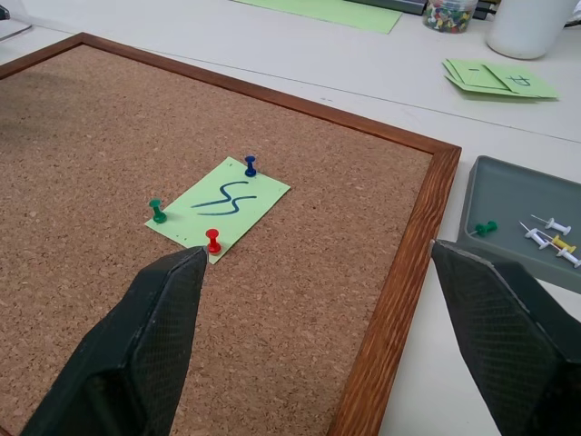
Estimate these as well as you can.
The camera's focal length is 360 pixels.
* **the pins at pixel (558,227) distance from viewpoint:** 8.8 inches.
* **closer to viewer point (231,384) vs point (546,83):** Point (231,384).
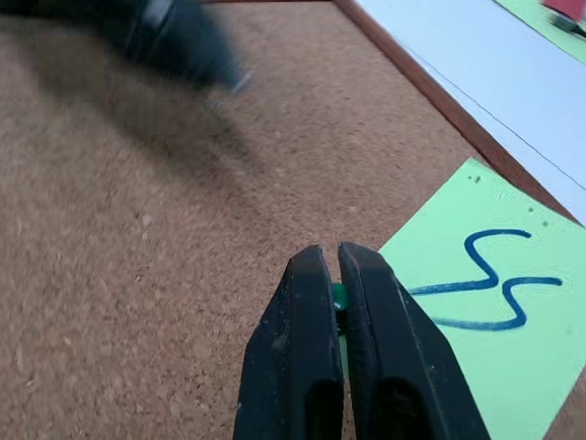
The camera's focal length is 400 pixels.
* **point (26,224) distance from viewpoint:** 5.4 inches.
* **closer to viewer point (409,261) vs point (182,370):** Point (182,370).
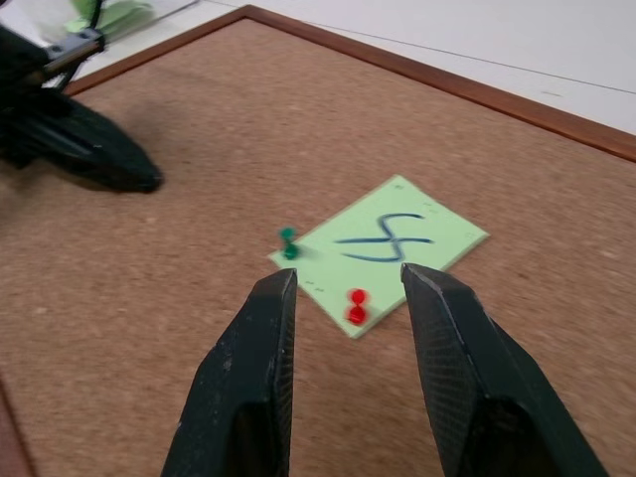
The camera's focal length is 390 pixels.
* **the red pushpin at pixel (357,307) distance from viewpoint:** 5.7 inches.
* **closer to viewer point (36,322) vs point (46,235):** Point (36,322).
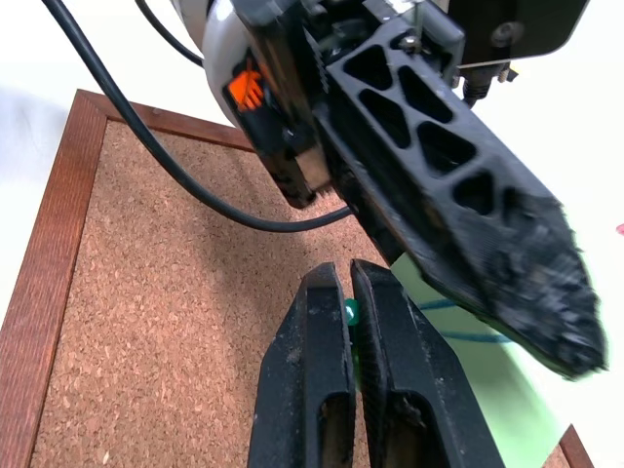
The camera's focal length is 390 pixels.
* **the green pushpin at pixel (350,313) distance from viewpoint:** 3.1 inches.
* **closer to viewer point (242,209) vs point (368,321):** Point (368,321).
